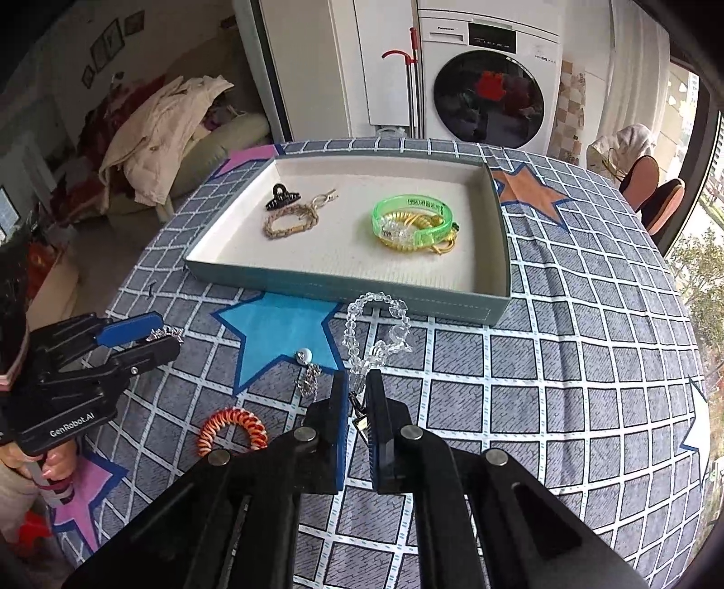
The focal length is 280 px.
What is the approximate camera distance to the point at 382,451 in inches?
2.80

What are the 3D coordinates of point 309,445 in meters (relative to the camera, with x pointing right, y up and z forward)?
(-0.013, -0.039, 0.072)

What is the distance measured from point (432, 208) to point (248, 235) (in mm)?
202

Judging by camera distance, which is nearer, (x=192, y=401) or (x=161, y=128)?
(x=192, y=401)

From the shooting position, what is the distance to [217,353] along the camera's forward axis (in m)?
0.211

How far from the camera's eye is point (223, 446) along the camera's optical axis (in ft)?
0.546

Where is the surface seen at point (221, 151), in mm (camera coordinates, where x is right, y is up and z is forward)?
(-452, 537, 756)

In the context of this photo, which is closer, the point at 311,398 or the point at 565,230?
the point at 311,398

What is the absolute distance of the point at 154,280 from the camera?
0.942 ft

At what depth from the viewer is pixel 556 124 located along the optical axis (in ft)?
2.595

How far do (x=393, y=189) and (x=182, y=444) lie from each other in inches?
13.24

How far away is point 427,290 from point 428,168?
20.7 centimetres

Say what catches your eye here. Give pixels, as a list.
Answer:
- crystal strand (376, 326)
- small chain (309, 374)

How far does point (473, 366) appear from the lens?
0.180 meters

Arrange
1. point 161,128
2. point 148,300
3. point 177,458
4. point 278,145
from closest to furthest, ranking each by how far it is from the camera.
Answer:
point 177,458 < point 148,300 < point 278,145 < point 161,128

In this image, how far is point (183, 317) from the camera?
23.8 cm

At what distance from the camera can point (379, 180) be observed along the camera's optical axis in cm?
32.1

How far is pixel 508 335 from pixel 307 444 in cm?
17.5
